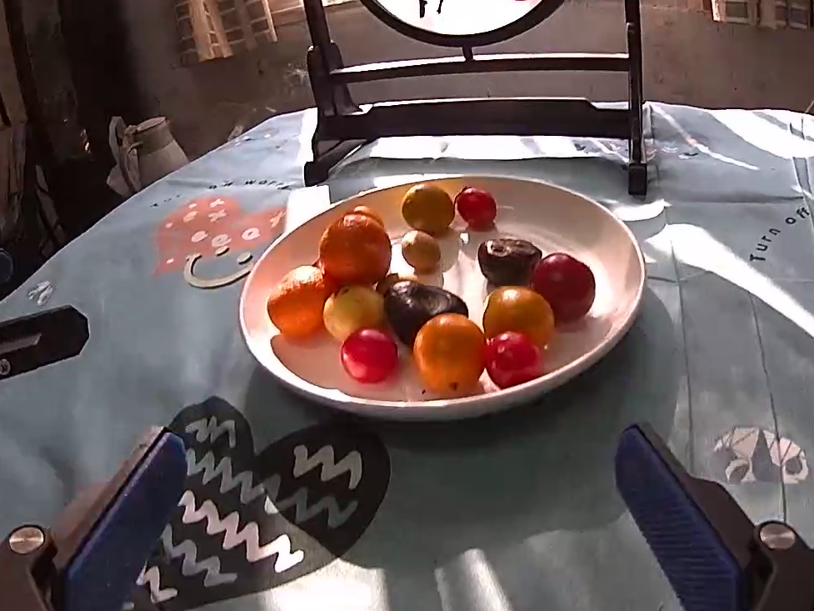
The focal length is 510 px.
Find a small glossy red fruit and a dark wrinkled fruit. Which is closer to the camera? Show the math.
Small glossy red fruit: pixel (515, 362), depth: about 23.1 cm
Dark wrinkled fruit: pixel (408, 305), depth: about 28.1 cm
Comparison: 23.1 < 28.1
Answer: small glossy red fruit
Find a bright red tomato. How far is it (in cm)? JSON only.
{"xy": [477, 207], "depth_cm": 39.1}
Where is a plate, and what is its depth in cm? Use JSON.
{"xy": [556, 218], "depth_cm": 37.2}
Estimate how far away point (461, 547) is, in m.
0.194
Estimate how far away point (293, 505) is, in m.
0.226
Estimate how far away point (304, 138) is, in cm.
70.0
